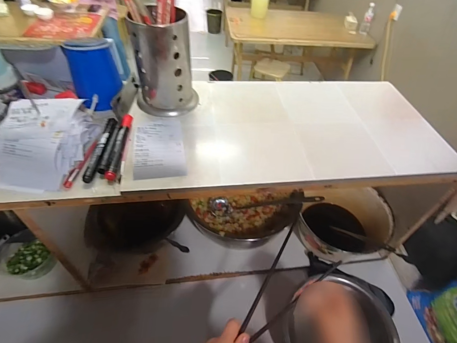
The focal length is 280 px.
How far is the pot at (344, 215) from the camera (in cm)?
73.3
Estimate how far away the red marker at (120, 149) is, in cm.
47.0
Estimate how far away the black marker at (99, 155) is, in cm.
46.8
